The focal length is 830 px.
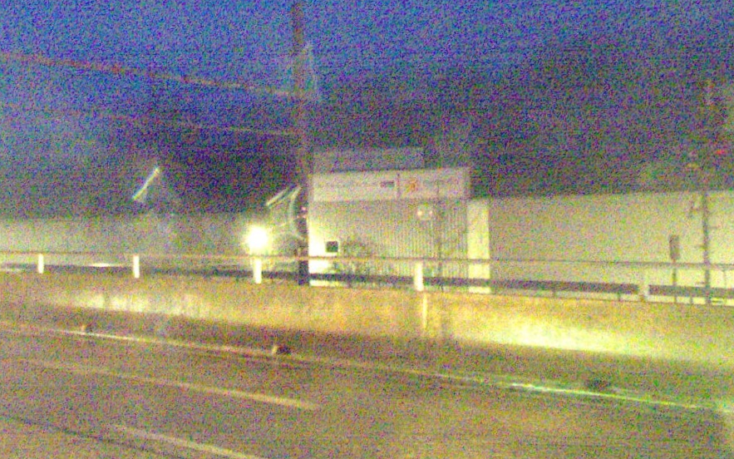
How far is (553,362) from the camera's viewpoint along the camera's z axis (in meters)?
8.12

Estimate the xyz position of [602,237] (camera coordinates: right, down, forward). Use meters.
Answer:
(11.52, 0.36, 44.98)

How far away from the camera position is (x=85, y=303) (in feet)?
38.4

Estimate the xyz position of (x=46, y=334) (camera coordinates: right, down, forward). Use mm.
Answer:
(-4773, 1544, 11815)

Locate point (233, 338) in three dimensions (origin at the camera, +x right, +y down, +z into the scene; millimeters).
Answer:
(-1635, 1303, 10086)

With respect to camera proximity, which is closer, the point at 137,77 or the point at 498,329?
the point at 498,329

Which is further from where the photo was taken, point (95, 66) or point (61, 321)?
point (95, 66)

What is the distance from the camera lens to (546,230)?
4488 centimetres

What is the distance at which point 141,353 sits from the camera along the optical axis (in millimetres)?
10245

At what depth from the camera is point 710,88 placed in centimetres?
1481

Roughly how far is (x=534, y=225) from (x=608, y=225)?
352 cm

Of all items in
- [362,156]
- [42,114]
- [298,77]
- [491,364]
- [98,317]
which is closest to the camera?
[491,364]

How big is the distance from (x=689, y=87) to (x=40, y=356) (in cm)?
1129

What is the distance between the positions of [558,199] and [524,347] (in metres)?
37.5

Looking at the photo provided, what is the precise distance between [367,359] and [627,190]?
38.0 m

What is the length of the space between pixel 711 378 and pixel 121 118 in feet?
58.5

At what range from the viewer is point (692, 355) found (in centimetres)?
760

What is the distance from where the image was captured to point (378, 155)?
75.6 m

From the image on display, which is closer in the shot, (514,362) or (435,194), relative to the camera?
(514,362)

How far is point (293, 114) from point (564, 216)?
19661mm

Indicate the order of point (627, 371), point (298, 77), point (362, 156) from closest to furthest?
point (627, 371) → point (298, 77) → point (362, 156)

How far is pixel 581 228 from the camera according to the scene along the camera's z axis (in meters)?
44.9

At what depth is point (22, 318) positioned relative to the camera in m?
12.2
